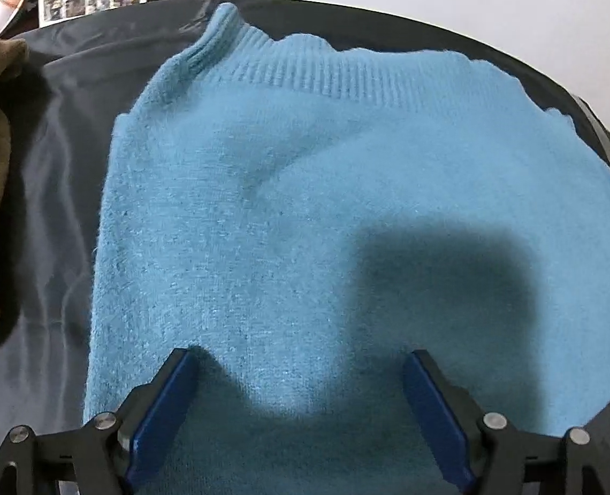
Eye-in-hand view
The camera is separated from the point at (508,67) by 30 cm.
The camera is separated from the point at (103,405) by 9 cm.
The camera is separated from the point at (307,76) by 17 cm.
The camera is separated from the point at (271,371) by 11 cm.
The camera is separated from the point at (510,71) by 30 cm.
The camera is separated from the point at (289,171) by 15 cm.
